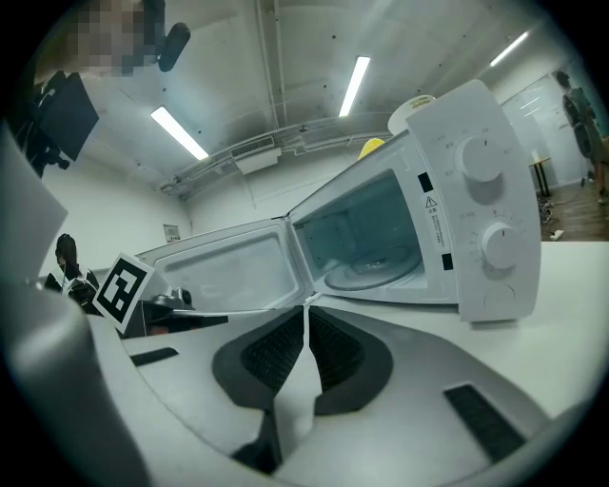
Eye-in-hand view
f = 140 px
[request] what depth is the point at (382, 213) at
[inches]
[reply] 17.2 in
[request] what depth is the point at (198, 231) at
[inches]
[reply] 123.5 in
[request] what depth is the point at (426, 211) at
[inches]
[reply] 5.7 in
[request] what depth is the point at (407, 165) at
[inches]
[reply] 5.7 in
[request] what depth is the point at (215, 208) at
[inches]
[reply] 123.9 in
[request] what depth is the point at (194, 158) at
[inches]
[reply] 87.4 in
